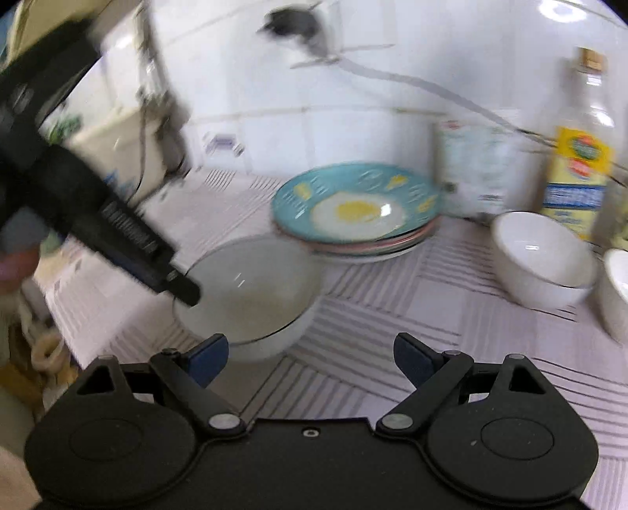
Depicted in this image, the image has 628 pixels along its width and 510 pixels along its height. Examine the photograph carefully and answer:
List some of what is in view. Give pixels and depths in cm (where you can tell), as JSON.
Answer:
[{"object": "small white bowls", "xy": [542, 259], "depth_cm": 24.0}, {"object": "large bowl", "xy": [247, 290]}, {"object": "striped cloth", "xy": [393, 334]}]

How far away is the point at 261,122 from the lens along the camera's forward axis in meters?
0.48

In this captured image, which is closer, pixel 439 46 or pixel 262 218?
pixel 439 46

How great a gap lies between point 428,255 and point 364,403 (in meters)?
0.18

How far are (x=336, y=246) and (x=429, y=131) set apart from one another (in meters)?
0.23

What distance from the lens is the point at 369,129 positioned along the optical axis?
0.39 metres

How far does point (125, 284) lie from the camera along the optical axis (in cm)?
34.2

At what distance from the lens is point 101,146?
427 mm

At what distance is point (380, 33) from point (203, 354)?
1.347 feet

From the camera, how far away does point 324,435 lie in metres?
0.05

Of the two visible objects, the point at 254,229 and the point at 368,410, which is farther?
the point at 254,229

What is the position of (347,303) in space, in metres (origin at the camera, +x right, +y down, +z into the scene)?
(0.035, 0.030, 0.272)

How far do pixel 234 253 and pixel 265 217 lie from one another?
6.73 inches

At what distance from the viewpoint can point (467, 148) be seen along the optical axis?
29.1cm

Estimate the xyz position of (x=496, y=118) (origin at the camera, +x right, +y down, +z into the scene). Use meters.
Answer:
(0.226, -0.184, 0.262)

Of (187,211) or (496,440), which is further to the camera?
(187,211)

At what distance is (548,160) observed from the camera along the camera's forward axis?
26.5cm

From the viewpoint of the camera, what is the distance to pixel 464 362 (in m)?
0.08
